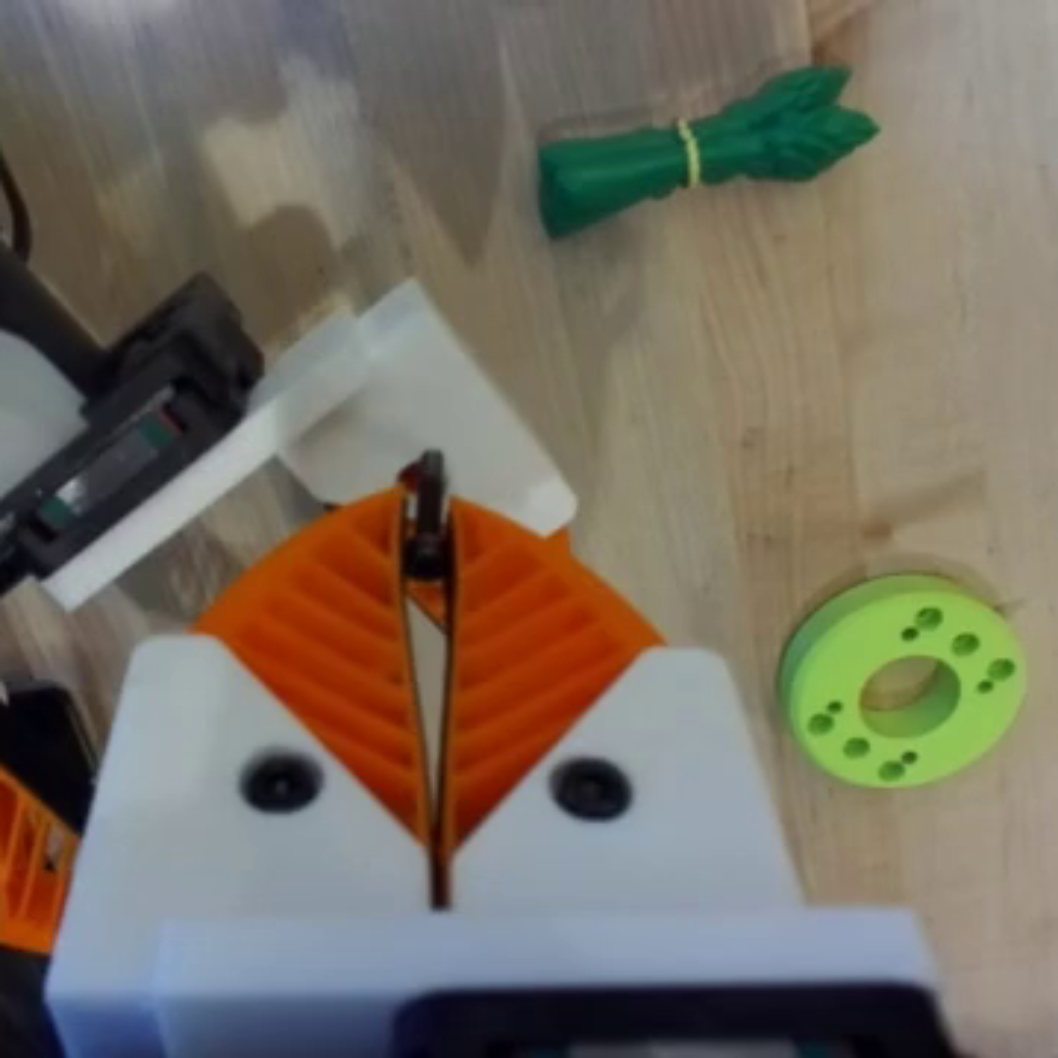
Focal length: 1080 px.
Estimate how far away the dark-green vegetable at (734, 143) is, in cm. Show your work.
Actual size ≈ 9.8 cm
Opposite edges: (539, 202), (855, 108)
Apparent size = sqrt((855 - 539)^2 + (202 - 108)^2) = 330 px
Depth = focal length * actual size / apparent size = 1080 * 9.8 / 330 = 32.1 cm
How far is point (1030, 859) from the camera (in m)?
0.474
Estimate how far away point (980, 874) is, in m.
0.478
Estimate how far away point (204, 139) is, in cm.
35.2
